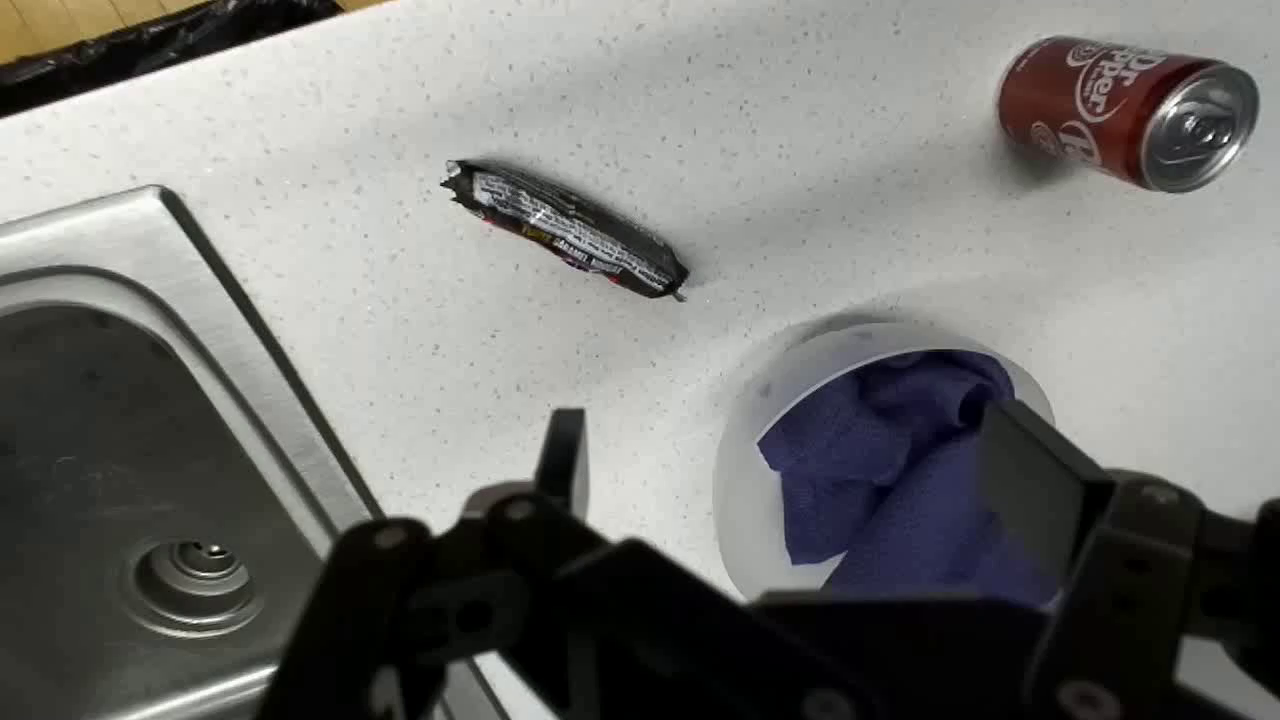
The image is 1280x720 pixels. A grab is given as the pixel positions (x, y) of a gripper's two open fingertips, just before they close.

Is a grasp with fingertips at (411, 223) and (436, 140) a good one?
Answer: No

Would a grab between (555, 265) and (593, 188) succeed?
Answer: Yes

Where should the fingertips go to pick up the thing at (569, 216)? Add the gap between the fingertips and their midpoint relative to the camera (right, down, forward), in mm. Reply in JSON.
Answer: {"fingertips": [[550, 270], [597, 182]], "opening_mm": 53, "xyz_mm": [-38, -65, 379]}

